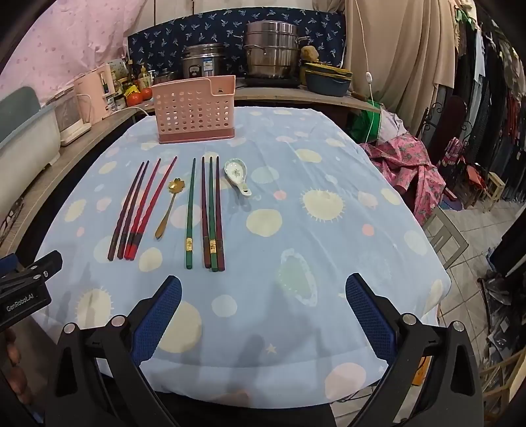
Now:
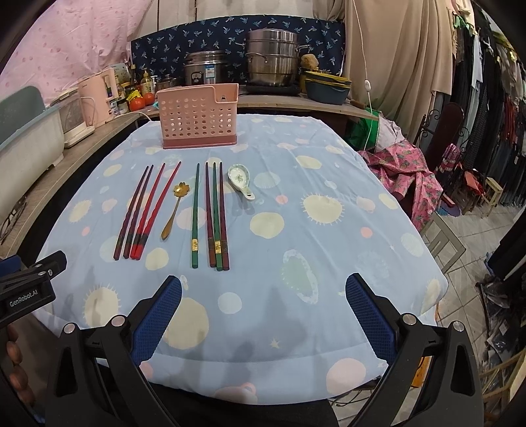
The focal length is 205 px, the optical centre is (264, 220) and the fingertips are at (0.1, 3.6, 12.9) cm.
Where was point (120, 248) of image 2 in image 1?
[114, 248]
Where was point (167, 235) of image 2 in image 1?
[161, 234]
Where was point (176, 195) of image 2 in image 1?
[171, 191]
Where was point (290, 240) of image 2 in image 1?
[288, 239]
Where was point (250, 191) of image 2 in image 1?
[247, 187]
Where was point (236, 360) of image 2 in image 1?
[232, 365]
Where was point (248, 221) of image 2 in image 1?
[244, 219]
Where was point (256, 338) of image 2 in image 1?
[252, 342]
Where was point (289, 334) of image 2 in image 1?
[286, 338]
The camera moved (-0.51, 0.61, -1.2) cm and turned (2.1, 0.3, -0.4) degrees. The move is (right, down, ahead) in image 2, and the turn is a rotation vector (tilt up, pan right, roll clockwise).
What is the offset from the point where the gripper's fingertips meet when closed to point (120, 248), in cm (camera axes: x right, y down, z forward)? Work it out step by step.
Match in image 1: (114, 248)
Lens distortion: too large to triangulate
Estimated depth: about 23.0 cm
Right of the camera: about -19.9 cm
Down from the camera: about 3.8 cm
From the fingertips = (right, down, depth) - fingertips = (-19.9, 3.8, 23.0) - (0.1, 3.6, 12.9) = (-20.0, 0.2, 10.1) cm
Between the fingers? no
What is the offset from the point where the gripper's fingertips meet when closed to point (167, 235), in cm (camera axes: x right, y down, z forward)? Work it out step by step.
Match in image 1: (161, 234)
Lens distortion: small
With the camera's turn undone = (161, 234) rotated by (-2.1, -0.3, 0.4) degrees = (159, 241)
Disparity in x = 159 - 167 = -8 px, too small to triangulate
Estimated depth: about 24.9 cm
Right of the camera: about -12.8 cm
Down from the camera: about 2.0 cm
From the fingertips = (right, down, depth) - fingertips = (-12.8, 2.0, 24.9) - (0.1, 3.6, 12.9) = (-12.9, -1.6, 12.0) cm
Between the fingers? no
